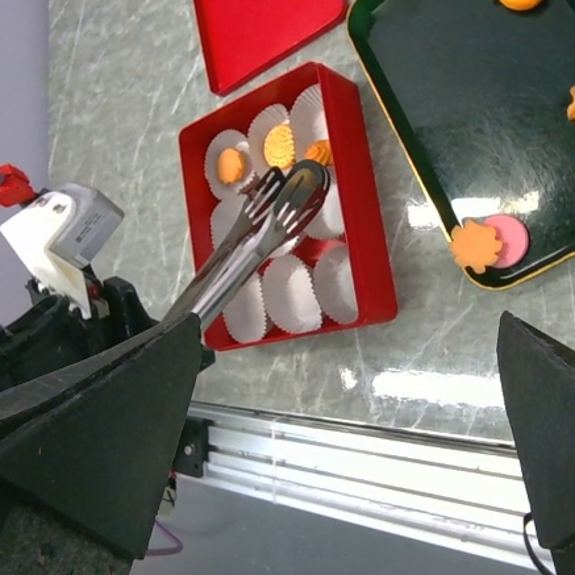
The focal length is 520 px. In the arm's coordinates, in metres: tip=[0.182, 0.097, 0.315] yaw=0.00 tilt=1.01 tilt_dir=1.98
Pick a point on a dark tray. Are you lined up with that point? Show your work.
Dark tray: pixel (486, 108)
Going straight down, the gripper lands at: (569, 292)
Gap right in the image ≈ -0.067 m
Gap up in the image ≈ 0.158 m
Image right, in the arm's axes = (cos(yaw), sin(yaw)) = (cos(0.00), sin(0.00)) = (1.000, 0.000)
Image up, in the arm's axes = (-sin(yaw), cos(yaw)) = (0.000, 1.000)
Move = gap right × image right + gap up × image up = -0.067 × (1.000, 0.000) + 0.158 × (0.000, 1.000) = (-0.067, 0.158) m
New position = tip + move = (0.182, 0.097) + (-0.067, 0.158) = (0.115, 0.255) m
Distance to move = √((-0.067)² + 0.158²) = 0.172 m
Lined up (within 0.02 m)? 0.172 ≥ 0.02, so no
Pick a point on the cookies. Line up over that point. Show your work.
Cookies: pixel (279, 148)
Going straight down, the gripper lands at: (569, 292)
Gap right in the image ≈ -0.286 m
Gap up in the image ≈ 0.147 m
Image right, in the arm's axes = (cos(yaw), sin(yaw)) = (cos(0.00), sin(0.00)) = (1.000, 0.000)
Image up, in the arm's axes = (-sin(yaw), cos(yaw)) = (0.000, 1.000)
Move = gap right × image right + gap up × image up = -0.286 × (1.000, 0.000) + 0.147 × (0.000, 1.000) = (-0.286, 0.147) m
New position = tip + move = (0.182, 0.097) + (-0.286, 0.147) = (-0.104, 0.244) m
Distance to move = √((-0.286)² + 0.147²) = 0.322 m
Already lined up (within 0.02 m)? 0.322 ≥ 0.02, so no
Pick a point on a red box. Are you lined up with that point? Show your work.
Red box: pixel (373, 215)
Going straight down, the gripper lands at: (569, 292)
Gap right in the image ≈ -0.171 m
Gap up in the image ≈ 0.069 m
Image right, in the arm's axes = (cos(yaw), sin(yaw)) = (cos(0.00), sin(0.00)) = (1.000, 0.000)
Image up, in the arm's axes = (-sin(yaw), cos(yaw)) = (0.000, 1.000)
Move = gap right × image right + gap up × image up = -0.171 × (1.000, 0.000) + 0.069 × (0.000, 1.000) = (-0.171, 0.069) m
New position = tip + move = (0.182, 0.097) + (-0.171, 0.069) = (0.011, 0.166) m
Distance to move = √((-0.171)² + 0.069²) = 0.184 m
Lined up (within 0.02 m)? 0.184 ≥ 0.02, so no
